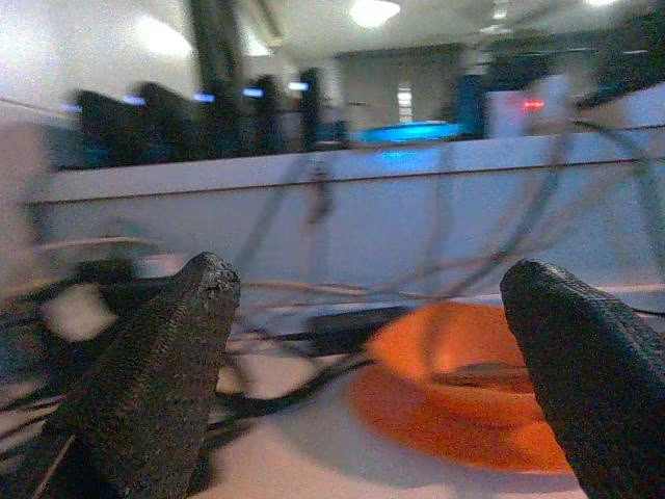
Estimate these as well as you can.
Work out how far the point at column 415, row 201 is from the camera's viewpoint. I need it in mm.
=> 516 millimetres
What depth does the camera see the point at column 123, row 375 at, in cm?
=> 6.2 centimetres
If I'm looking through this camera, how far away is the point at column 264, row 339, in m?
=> 0.513 metres
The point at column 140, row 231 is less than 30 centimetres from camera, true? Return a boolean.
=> false
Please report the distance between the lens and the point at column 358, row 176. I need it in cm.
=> 51.0 centimetres
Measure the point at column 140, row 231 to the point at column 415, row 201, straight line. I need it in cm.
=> 35.2 centimetres
